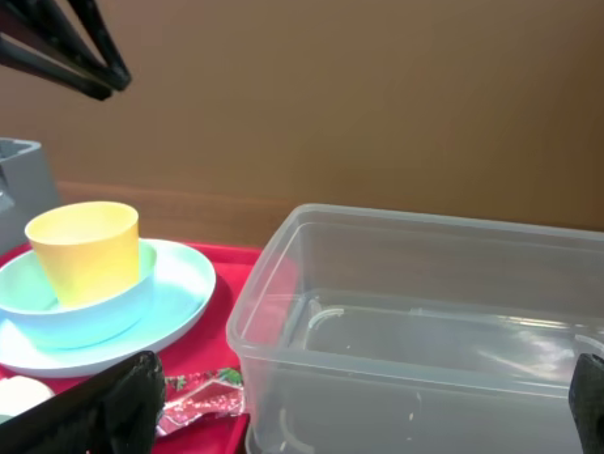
In this image, the depth of the small yellow cup at (76, 224) is roughly 35.1 cm.
In camera coordinates, the red tray at (201, 353) has a depth of 33.6 cm.
Distance from the fingertips to the light blue plate at (183, 275): 37.2 cm.
The small yellow cup at (76, 224) lies to the gripper's left.
Judging by eye, the pale blue bowl at (62, 329) is 30.2 cm from the camera.
